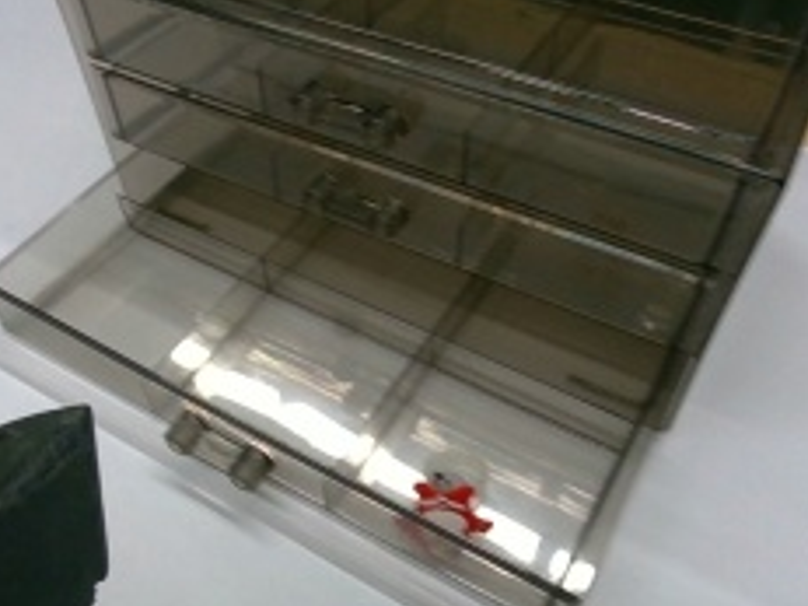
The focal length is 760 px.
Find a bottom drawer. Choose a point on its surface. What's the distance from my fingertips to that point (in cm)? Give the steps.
Where the fingertips would meet: at (454, 429), depth ~ 11.2 cm
Bottom drawer: at (386, 387), depth ~ 26.5 cm
Ahead = object depth - fingertip depth = 26.5 - 11.2 = 15.3 cm
Right of the fingertips ~ -1.1 cm
Down from the fingertips ~ -0.6 cm
Total distance = sqrt(ahead**2 + right**2 + down**2) = sqrt(15.3**2 + (-1.1)**2 + (-0.6)**2) = 15.4 cm
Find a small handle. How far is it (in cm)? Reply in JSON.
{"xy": [372, 120], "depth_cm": 22.3}
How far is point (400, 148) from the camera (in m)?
0.226
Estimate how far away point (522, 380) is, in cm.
26.6
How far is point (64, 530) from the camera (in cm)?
7.7
